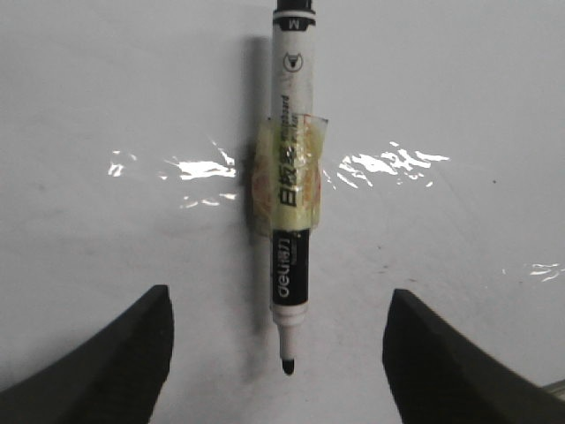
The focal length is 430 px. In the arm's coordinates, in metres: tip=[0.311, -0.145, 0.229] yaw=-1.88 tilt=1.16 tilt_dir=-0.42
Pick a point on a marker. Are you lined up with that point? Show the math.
Marker: pixel (290, 195)
Going straight down, the gripper lands at: (220, 418)
Gap right in the picture ≈ 0.004 m
Gap up in the picture ≈ 0.052 m
Picture right, in the arm's axes = (cos(yaw), sin(yaw)) = (cos(-1.88), sin(-1.88)) = (-0.304, -0.953)
Picture up, in the arm's axes = (-sin(yaw), cos(yaw)) = (0.953, -0.304)
Move = gap right × picture right + gap up × picture up = 0.004 × (-0.304, -0.953) + 0.052 × (0.953, -0.304) = (0.048, -0.020) m
Goal = tip + move = (0.311, -0.145) + (0.048, -0.020) = (0.359, -0.165) m
Length of the move = √(0.048² + (-0.020)²) = 0.052 m
Lined up (within 0.02 m)? 0.052 ≥ 0.02, so no
